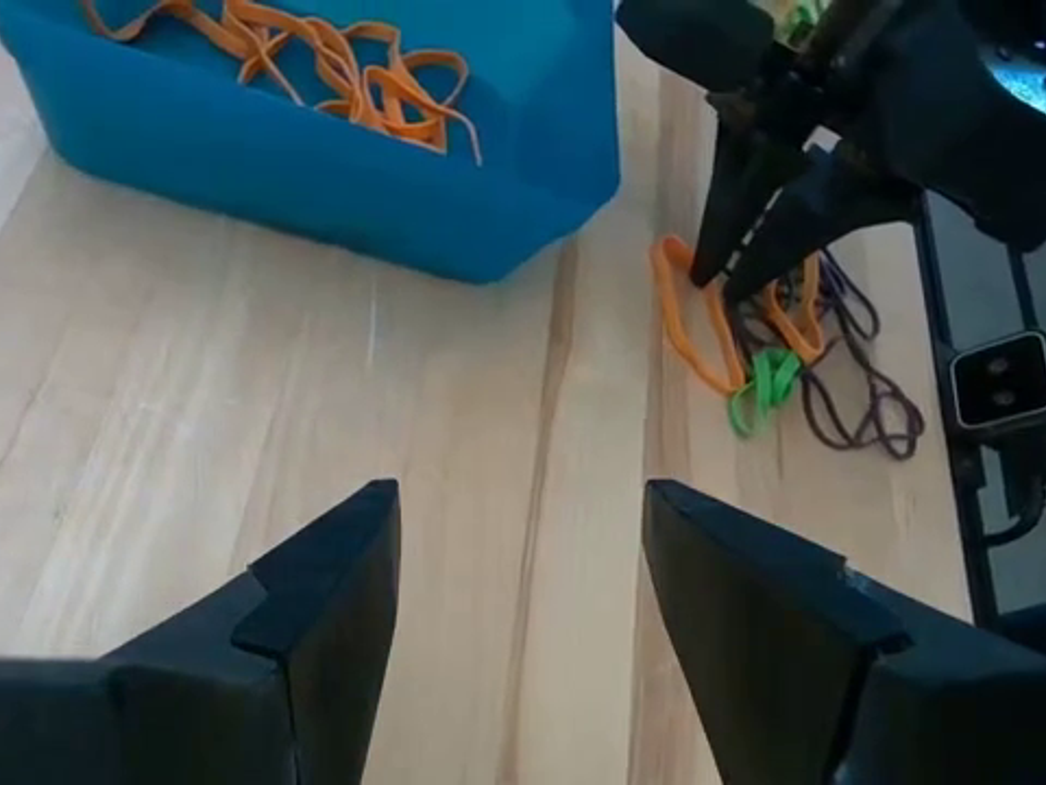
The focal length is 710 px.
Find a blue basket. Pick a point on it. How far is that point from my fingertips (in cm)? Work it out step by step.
Where the fingertips would meet: at (524, 523), depth ≈ 11.0 cm
Blue basket: at (175, 131), depth ≈ 20.5 cm
Forward = object depth − fingertip depth = 20.5 − 11.0 = 9.5 cm
Right of the fingertips ≈ -9.3 cm
Down from the fingertips ≈ -9.7 cm
Straight-line distance = √(forward² + right² + down²) = √(9.5² + (-9.3)² + (-9.7)²) = 16.5 cm
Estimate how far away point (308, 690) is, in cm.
6.3
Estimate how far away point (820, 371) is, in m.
0.34
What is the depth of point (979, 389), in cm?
35.0
